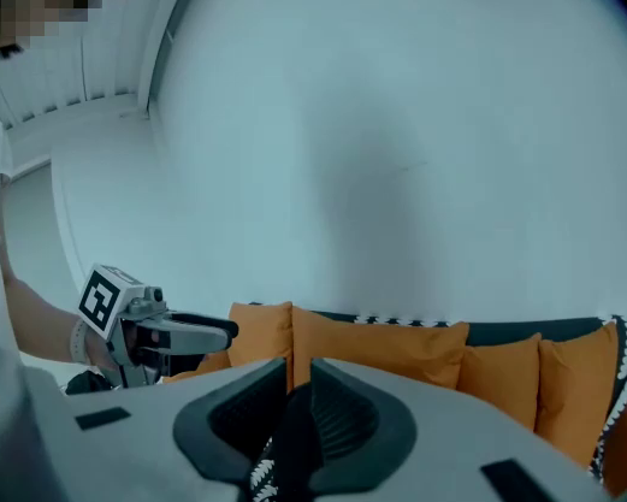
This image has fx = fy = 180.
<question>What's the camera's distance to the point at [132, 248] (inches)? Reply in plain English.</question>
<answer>That's 41in.</answer>
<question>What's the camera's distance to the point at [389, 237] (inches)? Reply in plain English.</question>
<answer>That's 17in.</answer>
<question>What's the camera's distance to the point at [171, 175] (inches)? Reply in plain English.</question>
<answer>That's 47in.</answer>
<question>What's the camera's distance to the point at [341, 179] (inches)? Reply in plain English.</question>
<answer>That's 18in.</answer>
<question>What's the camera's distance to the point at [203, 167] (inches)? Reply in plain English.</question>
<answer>That's 33in.</answer>
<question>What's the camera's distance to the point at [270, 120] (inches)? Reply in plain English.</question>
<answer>That's 20in.</answer>
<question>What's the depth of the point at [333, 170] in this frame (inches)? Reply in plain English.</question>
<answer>Close to 18in.</answer>
